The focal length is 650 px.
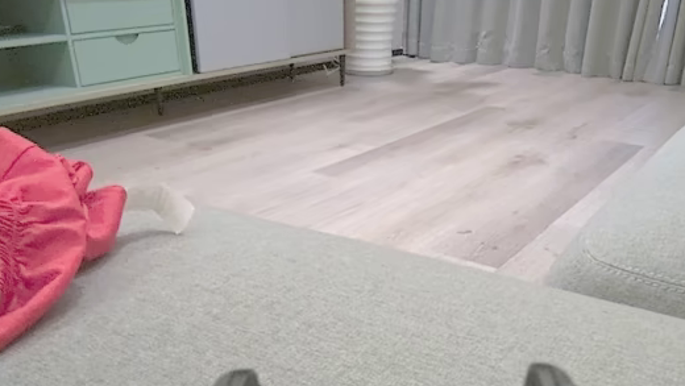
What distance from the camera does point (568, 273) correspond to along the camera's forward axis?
571 millimetres

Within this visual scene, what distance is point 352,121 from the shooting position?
255.1cm

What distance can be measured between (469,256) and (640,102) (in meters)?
1.988

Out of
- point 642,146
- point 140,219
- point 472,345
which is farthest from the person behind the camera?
point 642,146

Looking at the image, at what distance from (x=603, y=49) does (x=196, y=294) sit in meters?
3.581

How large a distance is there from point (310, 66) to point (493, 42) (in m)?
1.102

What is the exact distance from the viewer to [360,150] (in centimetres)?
218.4

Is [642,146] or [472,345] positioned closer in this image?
[472,345]

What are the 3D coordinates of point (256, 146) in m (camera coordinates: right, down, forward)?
(-0.279, -0.142, 2.218)

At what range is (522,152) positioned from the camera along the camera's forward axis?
2.139 meters

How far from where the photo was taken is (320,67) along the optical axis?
3515mm

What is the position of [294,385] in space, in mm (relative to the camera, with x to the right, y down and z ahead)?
(-22, 86, 285)

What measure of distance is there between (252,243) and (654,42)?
3.444m

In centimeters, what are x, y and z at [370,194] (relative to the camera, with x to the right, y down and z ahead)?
(7.6, 0.6, 177.0)

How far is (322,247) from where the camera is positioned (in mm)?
476

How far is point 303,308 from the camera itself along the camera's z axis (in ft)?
1.173

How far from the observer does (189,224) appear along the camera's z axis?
51.9cm

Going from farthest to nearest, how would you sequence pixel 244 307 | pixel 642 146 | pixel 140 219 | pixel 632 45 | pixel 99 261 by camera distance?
1. pixel 632 45
2. pixel 642 146
3. pixel 140 219
4. pixel 99 261
5. pixel 244 307

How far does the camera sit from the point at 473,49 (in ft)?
13.002

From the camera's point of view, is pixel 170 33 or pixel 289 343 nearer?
pixel 289 343

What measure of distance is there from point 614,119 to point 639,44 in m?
1.066

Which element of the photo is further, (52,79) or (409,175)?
(52,79)

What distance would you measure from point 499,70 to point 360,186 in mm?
2172
